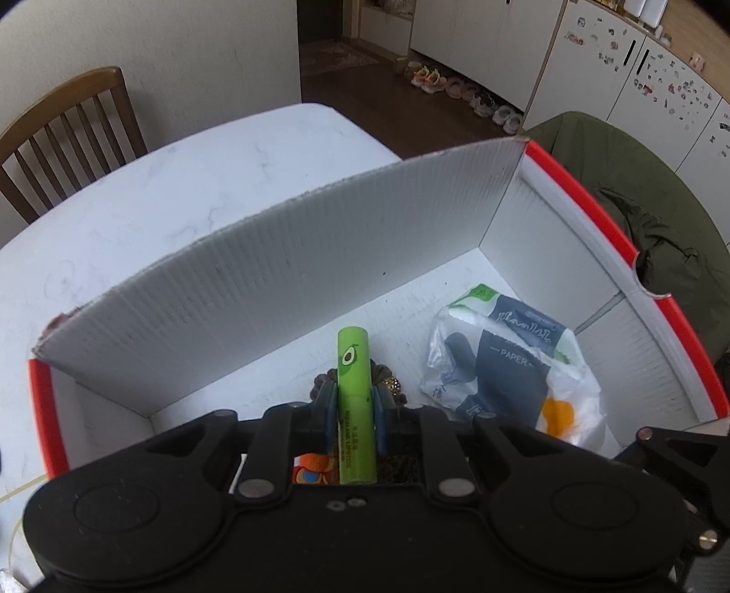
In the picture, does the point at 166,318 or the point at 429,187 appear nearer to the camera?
the point at 166,318

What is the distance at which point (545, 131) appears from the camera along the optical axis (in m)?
0.442

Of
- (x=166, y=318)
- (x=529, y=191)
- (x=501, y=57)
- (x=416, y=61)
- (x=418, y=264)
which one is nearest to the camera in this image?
(x=166, y=318)

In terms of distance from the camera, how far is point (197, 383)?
18.8 cm

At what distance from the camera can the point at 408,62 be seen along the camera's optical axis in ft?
5.997

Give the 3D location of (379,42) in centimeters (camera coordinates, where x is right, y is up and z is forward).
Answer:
(16.1, 207.2, 201.5)

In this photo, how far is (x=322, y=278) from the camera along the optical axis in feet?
0.585

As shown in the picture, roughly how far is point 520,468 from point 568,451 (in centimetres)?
1.6

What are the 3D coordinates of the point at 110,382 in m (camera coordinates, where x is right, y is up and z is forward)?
(-0.125, -0.036, 0.135)

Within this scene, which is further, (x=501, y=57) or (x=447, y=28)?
(x=447, y=28)

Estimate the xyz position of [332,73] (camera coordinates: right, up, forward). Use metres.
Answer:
(-0.175, 1.600, 1.880)

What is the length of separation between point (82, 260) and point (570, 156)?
25.95 inches

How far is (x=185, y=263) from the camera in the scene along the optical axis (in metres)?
0.118

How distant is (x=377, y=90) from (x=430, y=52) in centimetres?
49.2

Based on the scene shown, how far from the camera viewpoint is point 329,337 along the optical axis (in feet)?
0.712

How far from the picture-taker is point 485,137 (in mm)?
1616

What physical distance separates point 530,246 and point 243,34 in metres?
1.035

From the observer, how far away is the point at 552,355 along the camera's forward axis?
5.53 inches

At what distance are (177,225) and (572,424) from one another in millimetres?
314

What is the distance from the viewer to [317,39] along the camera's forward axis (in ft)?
6.947

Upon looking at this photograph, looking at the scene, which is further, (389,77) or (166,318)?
(389,77)

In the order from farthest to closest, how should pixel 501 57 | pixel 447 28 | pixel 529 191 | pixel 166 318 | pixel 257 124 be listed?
1. pixel 447 28
2. pixel 501 57
3. pixel 257 124
4. pixel 529 191
5. pixel 166 318

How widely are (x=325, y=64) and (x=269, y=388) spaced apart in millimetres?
2517
